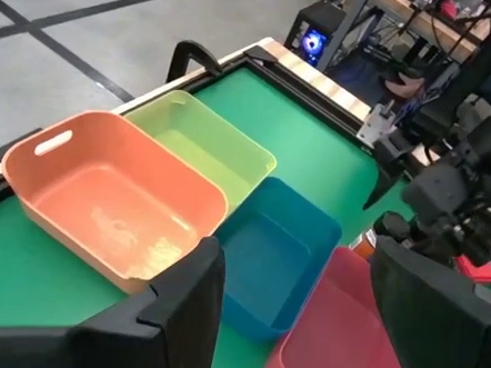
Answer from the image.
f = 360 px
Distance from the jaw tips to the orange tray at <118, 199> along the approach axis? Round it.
32 cm
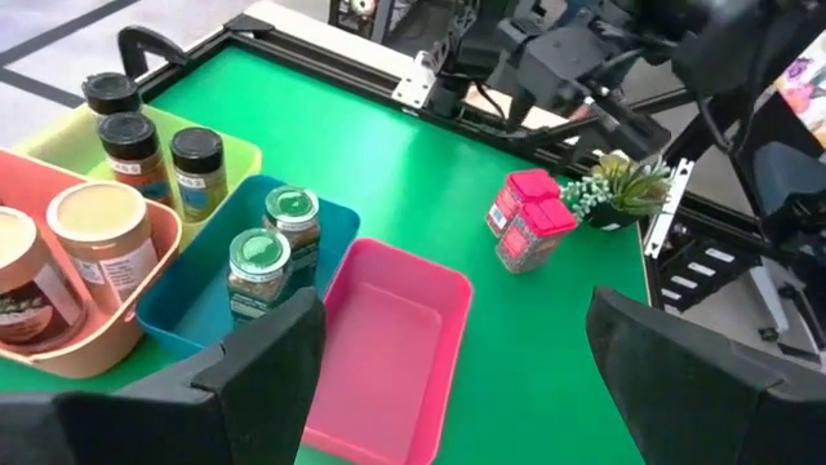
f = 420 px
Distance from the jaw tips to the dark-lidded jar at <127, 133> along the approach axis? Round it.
28 cm
